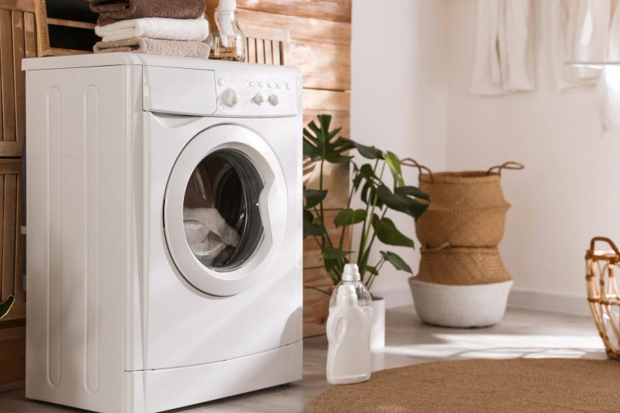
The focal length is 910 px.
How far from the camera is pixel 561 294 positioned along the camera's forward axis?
12.3 feet

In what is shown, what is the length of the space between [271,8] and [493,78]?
1.21 metres

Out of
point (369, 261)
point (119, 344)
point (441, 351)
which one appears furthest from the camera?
point (369, 261)

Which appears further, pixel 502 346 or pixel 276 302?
pixel 502 346

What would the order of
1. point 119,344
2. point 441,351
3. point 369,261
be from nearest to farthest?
point 119,344, point 441,351, point 369,261

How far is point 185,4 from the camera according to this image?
88.7 inches

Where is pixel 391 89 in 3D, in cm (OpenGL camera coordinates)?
(34, 48, -375)

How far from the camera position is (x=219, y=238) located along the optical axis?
2289 millimetres

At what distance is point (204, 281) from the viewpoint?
86.0 inches

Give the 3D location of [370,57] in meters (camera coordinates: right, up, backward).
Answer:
(0.24, 0.59, -3.63)

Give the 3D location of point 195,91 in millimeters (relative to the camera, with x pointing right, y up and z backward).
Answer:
(-271, 271, -2152)

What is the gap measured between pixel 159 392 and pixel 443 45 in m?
2.44

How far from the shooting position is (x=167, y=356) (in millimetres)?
2142

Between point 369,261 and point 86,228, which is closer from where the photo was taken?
point 86,228

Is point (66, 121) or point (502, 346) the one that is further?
point (502, 346)

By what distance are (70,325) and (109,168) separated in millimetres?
402

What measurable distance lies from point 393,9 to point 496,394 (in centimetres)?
193

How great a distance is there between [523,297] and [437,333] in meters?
0.78

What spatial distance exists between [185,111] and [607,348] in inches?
58.2

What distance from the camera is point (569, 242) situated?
3.73 metres

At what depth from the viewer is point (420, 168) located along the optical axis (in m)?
3.48

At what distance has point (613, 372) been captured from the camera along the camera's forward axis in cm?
256

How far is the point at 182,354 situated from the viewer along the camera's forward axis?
85.5 inches
